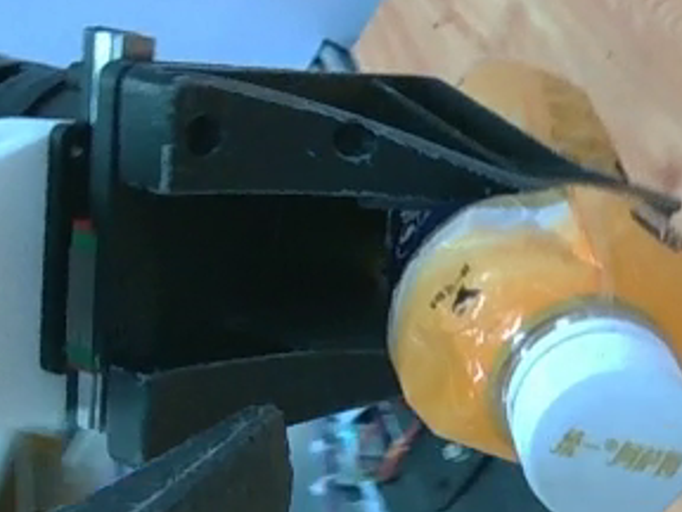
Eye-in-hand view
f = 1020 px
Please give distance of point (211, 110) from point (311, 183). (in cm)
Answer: ~2.5 centimetres.
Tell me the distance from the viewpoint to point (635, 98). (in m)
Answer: ~0.484 metres.
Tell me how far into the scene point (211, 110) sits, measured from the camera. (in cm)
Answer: ~19.5 centimetres.
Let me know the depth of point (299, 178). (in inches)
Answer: ~8.2 inches.
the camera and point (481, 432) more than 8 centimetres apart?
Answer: Yes.
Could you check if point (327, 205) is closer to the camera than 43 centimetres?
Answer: Yes.
